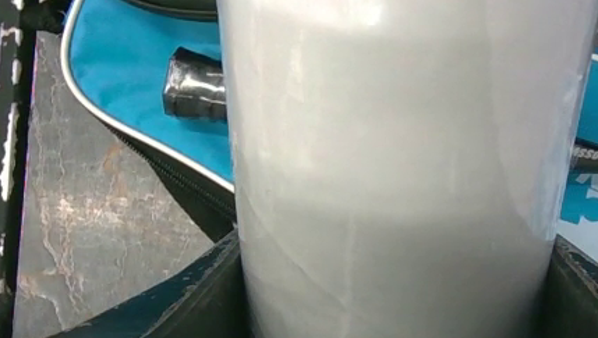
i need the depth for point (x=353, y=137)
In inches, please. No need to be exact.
Close to 3 in.

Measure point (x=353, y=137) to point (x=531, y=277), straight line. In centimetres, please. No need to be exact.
5 cm

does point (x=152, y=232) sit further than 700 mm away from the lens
No.

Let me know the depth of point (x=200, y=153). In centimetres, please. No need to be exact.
Estimated at 28 cm.

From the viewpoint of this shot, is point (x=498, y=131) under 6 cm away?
No.

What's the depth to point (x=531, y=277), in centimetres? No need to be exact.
Point (x=531, y=277) sits about 10 cm away.

